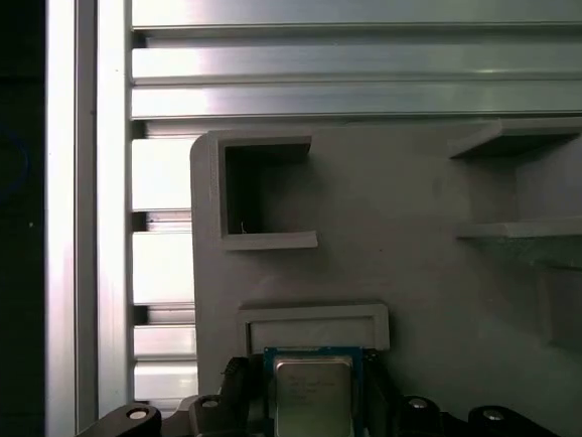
[request] How far off is the cpu from whoever took this picture? Roughly is fine. Say it as you would aloud.
[reply] One hundred forty-eight millimetres.
[request] What is the distance between pixel (153,203) and pixel (330,176), measured point to point? Roughly is fine. Say it as you would aloud.
[reply] Seventy-seven millimetres.
[request] What is the direct line distance between pixel (336,201) and pixel (197,376)? Roughly is fine. Say it as you would aloud.
[reply] Ninety-one millimetres.
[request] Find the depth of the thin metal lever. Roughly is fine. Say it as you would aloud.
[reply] Not in view.
